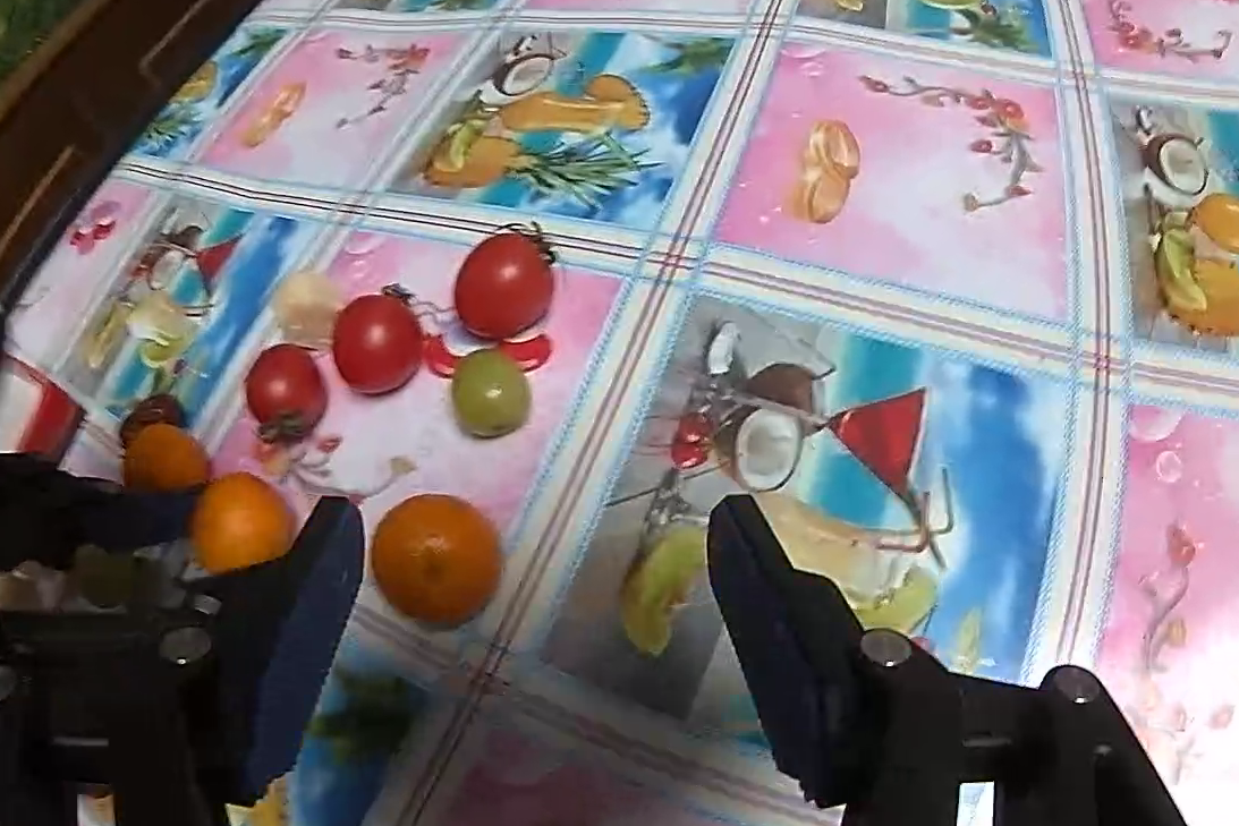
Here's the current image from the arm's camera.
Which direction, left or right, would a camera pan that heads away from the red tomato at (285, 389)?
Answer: Right
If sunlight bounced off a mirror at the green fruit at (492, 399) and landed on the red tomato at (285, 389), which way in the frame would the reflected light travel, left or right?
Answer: Left
